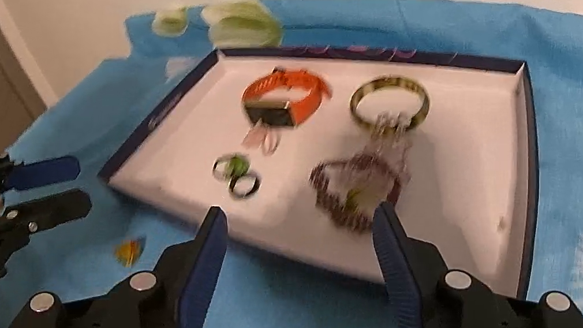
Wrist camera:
The physical width of the orange watch comes out to 2.7 in.
The orange watch sits 10.6 in from the camera.
